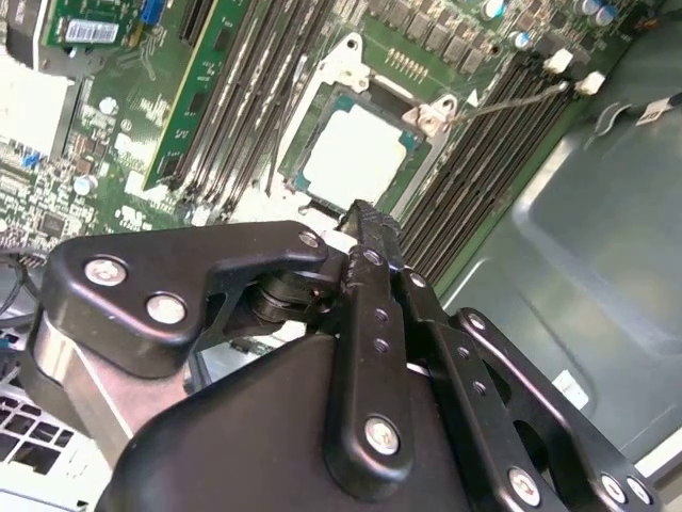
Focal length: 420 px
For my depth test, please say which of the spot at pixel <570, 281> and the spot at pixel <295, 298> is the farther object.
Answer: The spot at pixel <570, 281>
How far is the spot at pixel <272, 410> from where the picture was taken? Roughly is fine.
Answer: 6 cm
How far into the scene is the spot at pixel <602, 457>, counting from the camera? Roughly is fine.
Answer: 9 cm
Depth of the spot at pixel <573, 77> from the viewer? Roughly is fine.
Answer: 19 cm
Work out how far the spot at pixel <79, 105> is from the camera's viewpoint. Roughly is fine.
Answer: 21 cm
